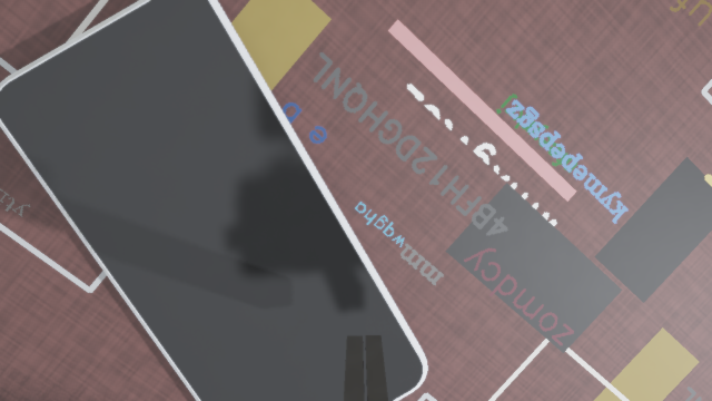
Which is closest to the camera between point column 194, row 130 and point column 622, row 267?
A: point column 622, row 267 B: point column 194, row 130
B
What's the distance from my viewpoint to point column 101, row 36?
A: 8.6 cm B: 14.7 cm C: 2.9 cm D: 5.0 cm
B
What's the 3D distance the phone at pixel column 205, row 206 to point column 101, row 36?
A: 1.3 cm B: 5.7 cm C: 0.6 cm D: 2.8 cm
B
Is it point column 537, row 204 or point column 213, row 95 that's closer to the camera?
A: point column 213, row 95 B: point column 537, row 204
A
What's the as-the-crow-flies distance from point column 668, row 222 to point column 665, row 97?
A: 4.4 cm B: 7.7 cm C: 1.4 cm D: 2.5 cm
A
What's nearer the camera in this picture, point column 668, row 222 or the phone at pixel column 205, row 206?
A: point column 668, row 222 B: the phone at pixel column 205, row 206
B
